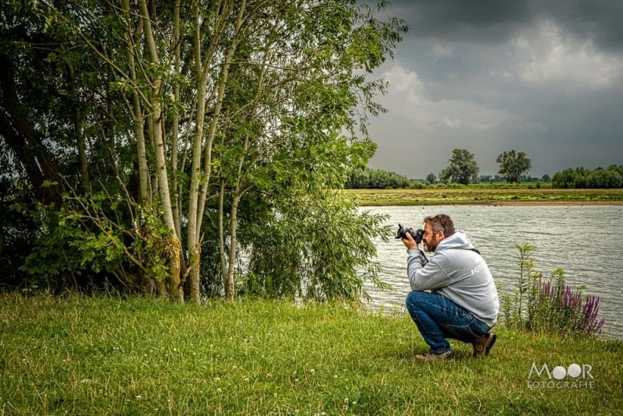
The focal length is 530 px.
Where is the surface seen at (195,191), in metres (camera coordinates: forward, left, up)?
(9.76, 2.13, 0.31)

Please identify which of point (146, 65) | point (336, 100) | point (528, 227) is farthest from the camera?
point (528, 227)

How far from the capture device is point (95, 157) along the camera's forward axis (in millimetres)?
11055

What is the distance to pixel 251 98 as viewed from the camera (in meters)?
11.7

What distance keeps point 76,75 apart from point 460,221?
4039 centimetres

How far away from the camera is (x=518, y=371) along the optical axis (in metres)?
5.34

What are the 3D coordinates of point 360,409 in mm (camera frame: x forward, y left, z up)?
(4285, -394, -1628)

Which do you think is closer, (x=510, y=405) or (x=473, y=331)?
(x=510, y=405)

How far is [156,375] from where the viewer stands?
5.10m

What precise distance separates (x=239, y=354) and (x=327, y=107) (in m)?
6.87

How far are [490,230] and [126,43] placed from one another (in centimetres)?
3429

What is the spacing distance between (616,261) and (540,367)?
2166 cm

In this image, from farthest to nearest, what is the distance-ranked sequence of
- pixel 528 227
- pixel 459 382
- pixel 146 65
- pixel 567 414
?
pixel 528 227, pixel 146 65, pixel 459 382, pixel 567 414

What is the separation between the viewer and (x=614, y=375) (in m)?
5.29

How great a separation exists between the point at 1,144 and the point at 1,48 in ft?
10.5

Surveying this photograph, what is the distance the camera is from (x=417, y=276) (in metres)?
5.61

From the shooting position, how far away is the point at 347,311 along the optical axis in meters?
8.99

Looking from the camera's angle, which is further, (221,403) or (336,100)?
(336,100)

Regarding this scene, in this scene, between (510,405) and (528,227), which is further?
(528,227)

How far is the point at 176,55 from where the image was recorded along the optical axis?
1017cm

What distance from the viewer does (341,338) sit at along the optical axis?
677 centimetres

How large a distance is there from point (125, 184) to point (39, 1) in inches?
175

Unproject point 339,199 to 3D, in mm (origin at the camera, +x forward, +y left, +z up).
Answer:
(13367, -698, 206)
